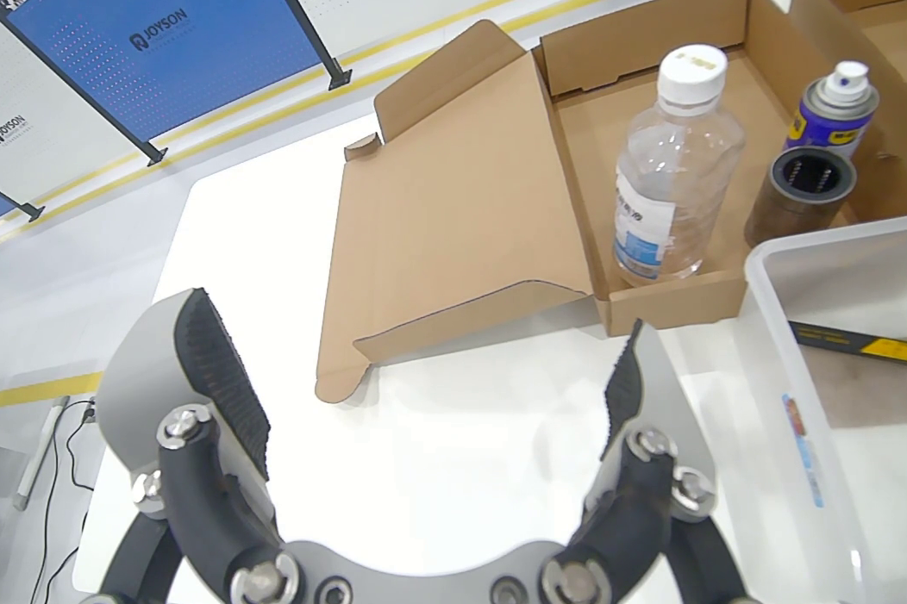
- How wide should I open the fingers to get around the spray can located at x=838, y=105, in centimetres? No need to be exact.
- The real-world width of the spray can located at x=838, y=105 is close to 4 centimetres.
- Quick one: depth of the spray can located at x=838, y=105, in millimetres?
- Looking through the camera, the spray can located at x=838, y=105 is about 248 millimetres away.
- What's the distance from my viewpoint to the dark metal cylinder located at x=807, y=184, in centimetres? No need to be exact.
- Measured from the camera, the dark metal cylinder located at x=807, y=184 is 27 centimetres away.
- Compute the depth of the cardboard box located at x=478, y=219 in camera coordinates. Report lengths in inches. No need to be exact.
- The range from the camera to the cardboard box located at x=478, y=219 is 15 inches.
